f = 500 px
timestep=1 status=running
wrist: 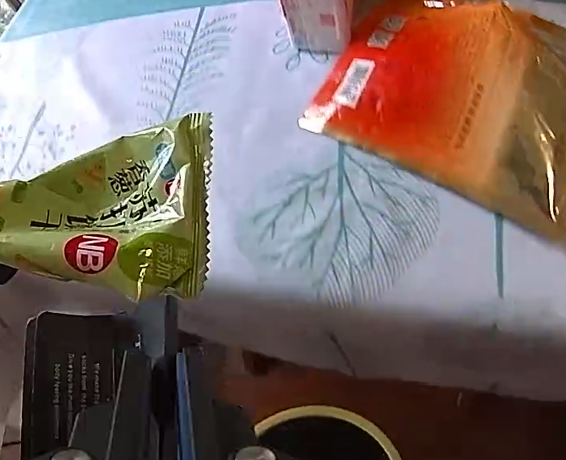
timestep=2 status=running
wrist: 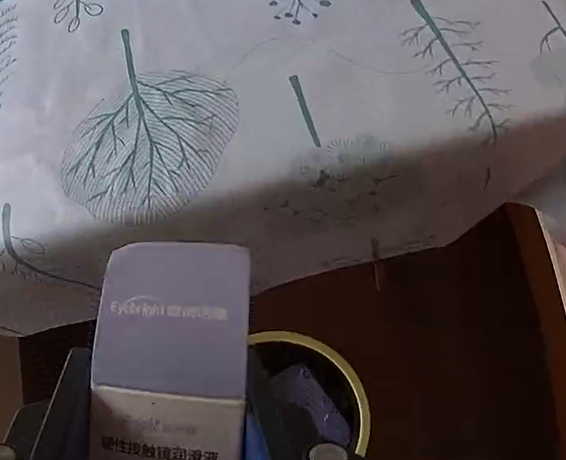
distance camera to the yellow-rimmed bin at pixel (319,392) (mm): 689
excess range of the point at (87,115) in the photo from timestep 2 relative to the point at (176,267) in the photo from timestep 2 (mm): 152
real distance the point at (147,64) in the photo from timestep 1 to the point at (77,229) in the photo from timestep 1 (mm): 227
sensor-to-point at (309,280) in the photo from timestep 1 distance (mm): 223
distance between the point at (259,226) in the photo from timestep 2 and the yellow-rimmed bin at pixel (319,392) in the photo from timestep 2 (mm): 493
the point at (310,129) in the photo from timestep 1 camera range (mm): 263
